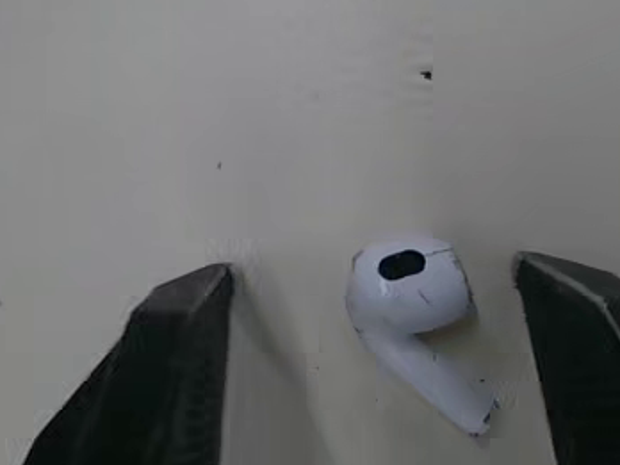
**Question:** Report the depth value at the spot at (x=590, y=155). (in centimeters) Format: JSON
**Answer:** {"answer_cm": 10.3}

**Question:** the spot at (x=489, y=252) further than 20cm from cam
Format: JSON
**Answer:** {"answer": false}

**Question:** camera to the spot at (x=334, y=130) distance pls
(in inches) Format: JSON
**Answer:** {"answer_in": 4.2}

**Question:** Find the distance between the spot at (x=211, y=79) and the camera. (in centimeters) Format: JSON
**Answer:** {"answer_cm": 10.8}

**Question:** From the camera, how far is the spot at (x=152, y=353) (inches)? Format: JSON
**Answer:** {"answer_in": 3.0}

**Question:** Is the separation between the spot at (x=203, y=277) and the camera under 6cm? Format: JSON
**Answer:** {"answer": false}

